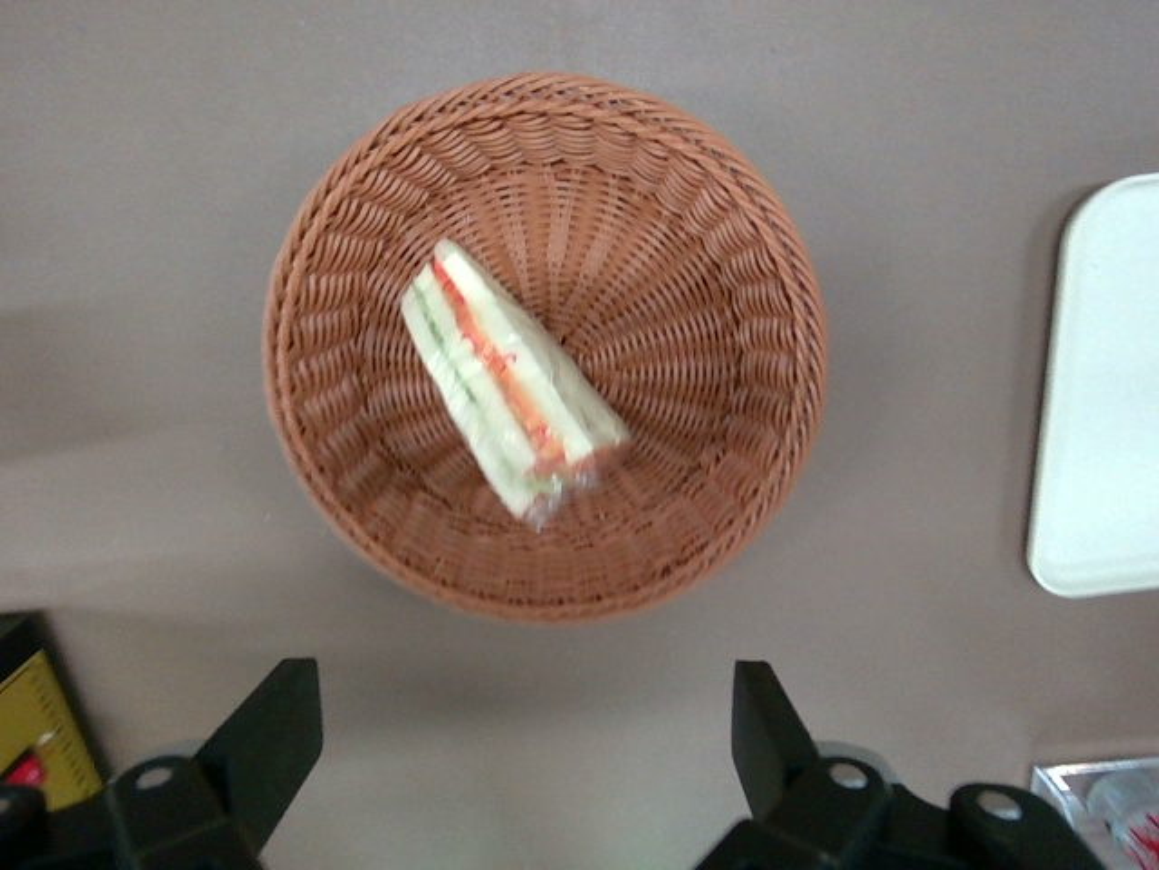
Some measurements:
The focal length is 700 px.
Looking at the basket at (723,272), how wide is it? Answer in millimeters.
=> 286 millimeters
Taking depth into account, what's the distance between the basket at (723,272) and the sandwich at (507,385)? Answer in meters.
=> 0.147 meters
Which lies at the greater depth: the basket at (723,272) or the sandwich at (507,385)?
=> The basket
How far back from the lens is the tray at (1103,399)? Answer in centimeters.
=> 42.9 centimeters
